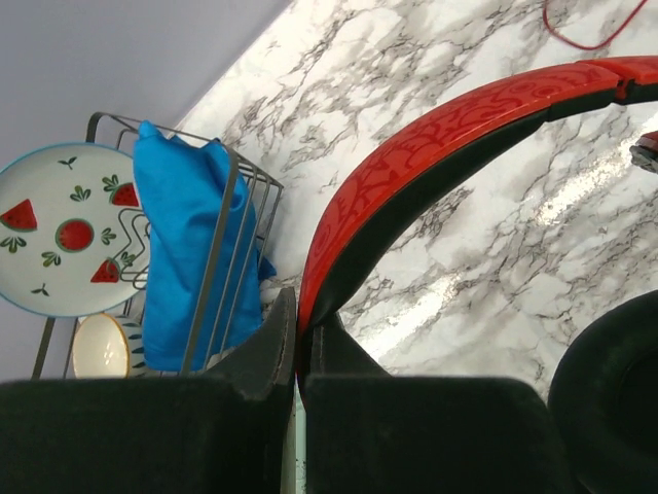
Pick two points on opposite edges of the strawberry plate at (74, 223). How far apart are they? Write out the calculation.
Actual size ≈ 20.1 cm
Edge pixels: (75, 143), (75, 316)
Size in pixels = 316 − 143 = 173 px
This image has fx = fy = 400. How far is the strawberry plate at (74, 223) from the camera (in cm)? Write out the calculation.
Depth = focal length × actual size ÷ size in pixels = 400 × 20.1 ÷ 173 = 46.5 cm
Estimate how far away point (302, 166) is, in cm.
47.7
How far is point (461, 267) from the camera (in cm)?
39.9
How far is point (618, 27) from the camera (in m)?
0.36
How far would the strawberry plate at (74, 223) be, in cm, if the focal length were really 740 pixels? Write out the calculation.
Depth = focal length × actual size ÷ size in pixels = 740 × 20.1 ÷ 173 = 86.0 cm
